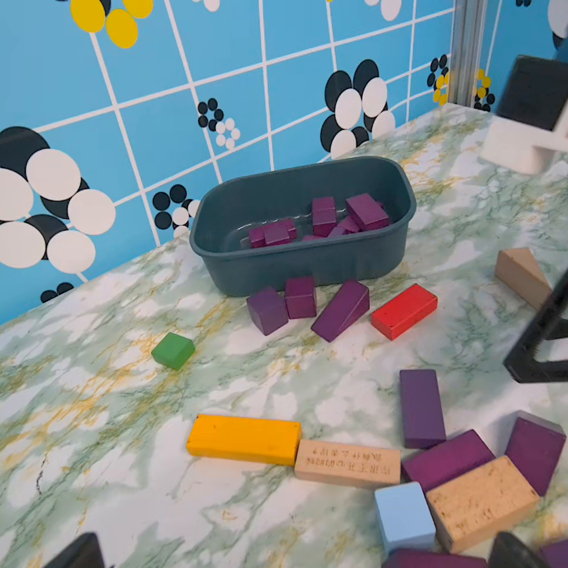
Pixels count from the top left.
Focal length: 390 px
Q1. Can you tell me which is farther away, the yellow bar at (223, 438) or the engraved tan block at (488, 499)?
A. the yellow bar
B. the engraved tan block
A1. A. the yellow bar

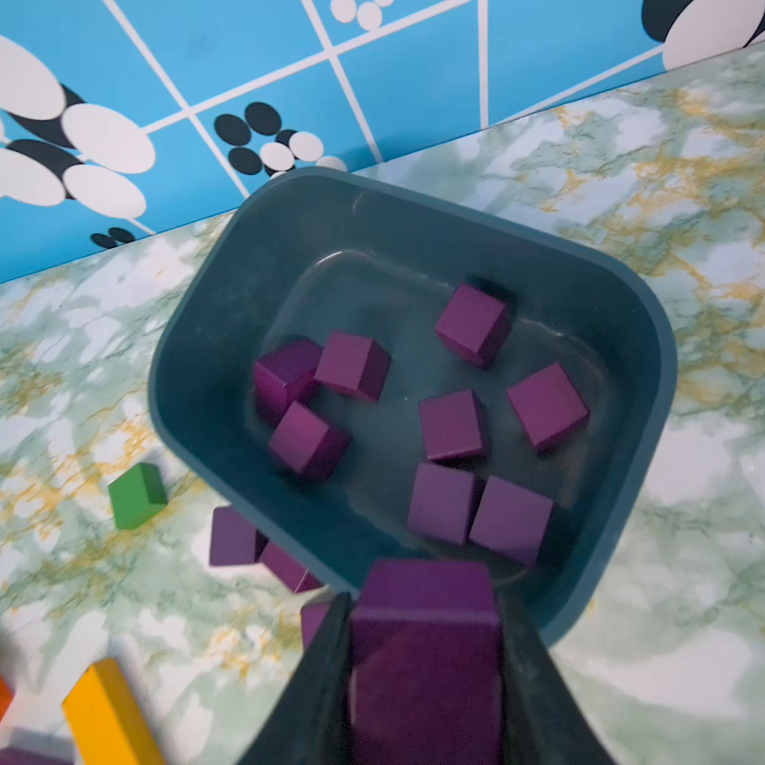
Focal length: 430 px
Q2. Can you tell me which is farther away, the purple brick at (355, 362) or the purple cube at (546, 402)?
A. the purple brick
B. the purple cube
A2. A. the purple brick

